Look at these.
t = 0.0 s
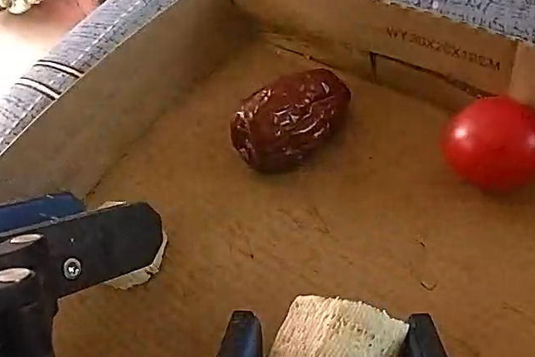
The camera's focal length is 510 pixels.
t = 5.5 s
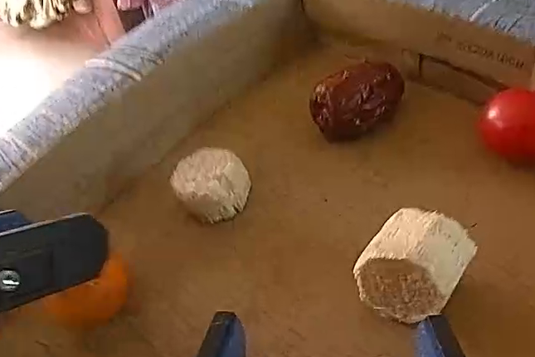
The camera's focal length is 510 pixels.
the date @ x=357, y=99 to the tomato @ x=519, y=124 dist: 0.066 m
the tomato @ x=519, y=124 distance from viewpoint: 0.182 m
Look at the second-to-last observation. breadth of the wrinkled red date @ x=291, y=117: 0.028 m
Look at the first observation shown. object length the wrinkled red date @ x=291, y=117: 0.043 m
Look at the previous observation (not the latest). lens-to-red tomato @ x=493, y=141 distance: 0.141 m
